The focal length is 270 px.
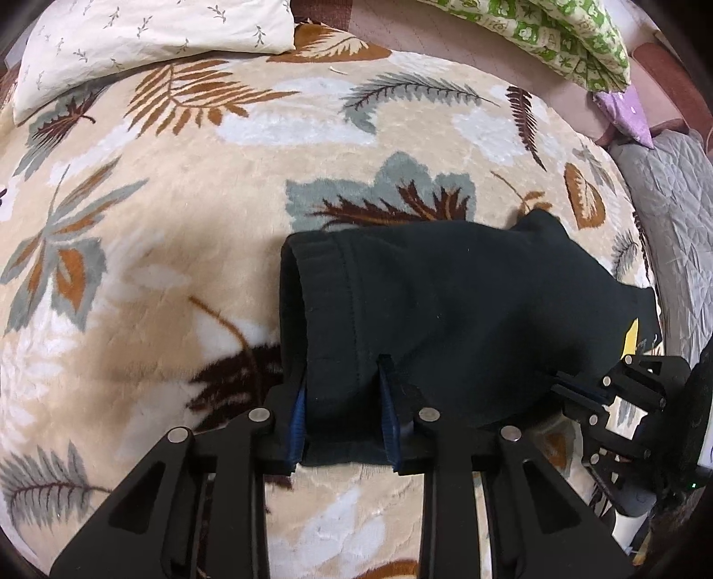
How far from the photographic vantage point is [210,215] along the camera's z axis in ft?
0.48

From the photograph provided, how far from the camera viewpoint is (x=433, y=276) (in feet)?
0.45

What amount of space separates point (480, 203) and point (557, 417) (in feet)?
0.60

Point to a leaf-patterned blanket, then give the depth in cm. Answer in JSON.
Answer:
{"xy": [178, 232], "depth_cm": 13.8}

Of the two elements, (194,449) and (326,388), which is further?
(326,388)

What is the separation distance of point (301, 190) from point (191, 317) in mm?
101

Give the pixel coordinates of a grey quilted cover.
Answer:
[669,214]

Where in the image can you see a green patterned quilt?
(548,31)

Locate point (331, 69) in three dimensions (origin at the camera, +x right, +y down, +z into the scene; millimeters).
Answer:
(-11, -232, 217)

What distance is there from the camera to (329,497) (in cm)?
11.6

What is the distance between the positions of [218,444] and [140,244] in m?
0.13

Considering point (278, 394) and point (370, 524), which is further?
point (370, 524)

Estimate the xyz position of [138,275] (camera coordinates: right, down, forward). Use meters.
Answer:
(-0.117, -0.009, 0.125)

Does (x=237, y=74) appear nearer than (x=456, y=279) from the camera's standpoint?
No

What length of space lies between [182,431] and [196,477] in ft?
0.05

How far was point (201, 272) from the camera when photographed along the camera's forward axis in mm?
135

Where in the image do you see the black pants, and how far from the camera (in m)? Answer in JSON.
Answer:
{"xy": [454, 307], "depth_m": 0.137}

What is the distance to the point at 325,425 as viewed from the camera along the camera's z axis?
111 mm

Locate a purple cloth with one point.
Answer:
(624, 111)

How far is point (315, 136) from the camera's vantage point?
0.18m

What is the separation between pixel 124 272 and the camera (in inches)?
4.86

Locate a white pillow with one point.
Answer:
[147, 40]

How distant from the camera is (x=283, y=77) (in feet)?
0.65
